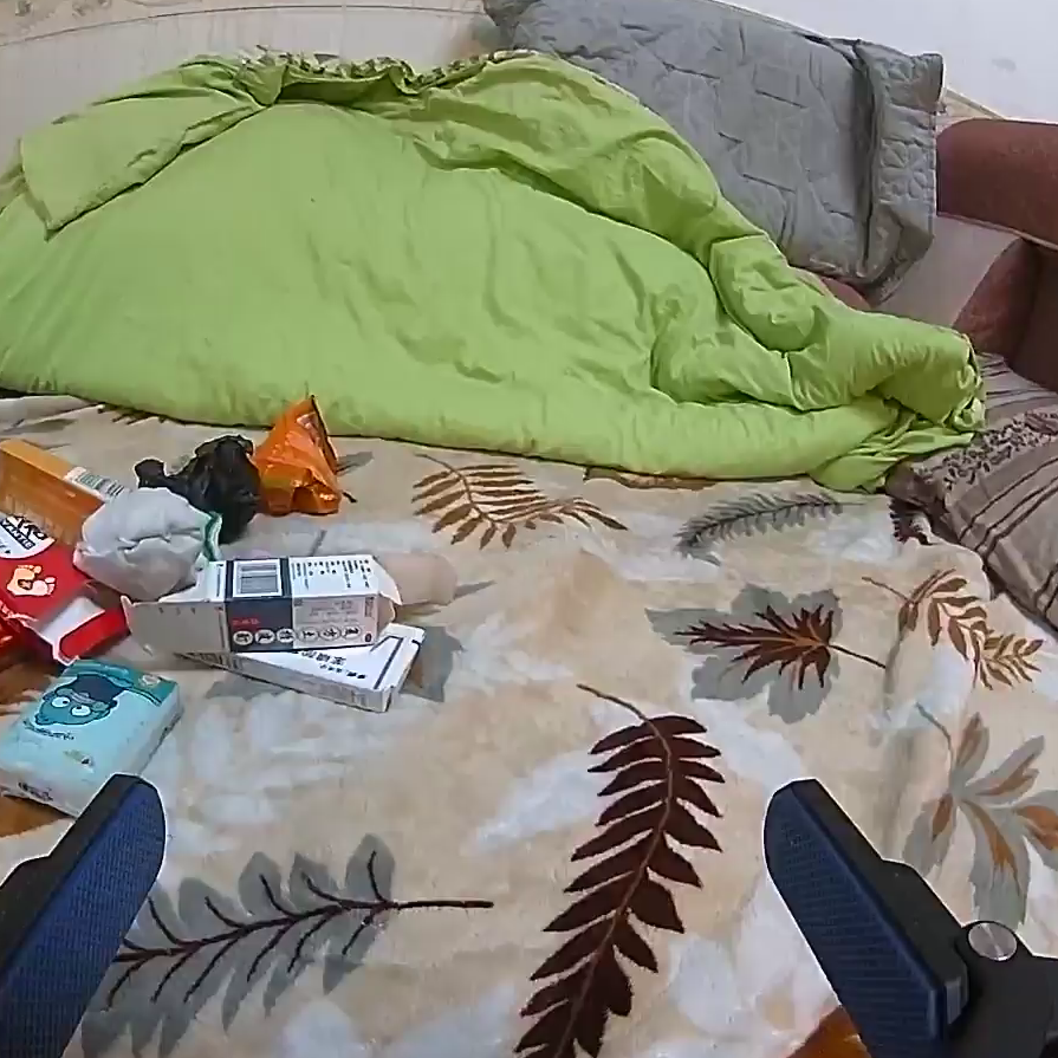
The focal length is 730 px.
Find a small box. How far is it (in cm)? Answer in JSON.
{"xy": [272, 602], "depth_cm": 30.2}
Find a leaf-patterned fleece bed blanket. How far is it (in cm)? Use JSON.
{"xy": [455, 959], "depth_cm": 20.7}
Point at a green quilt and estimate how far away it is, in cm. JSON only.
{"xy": [481, 255], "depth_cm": 68.2}
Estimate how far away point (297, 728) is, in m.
0.297
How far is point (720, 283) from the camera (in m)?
0.695
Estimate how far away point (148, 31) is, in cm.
76.1
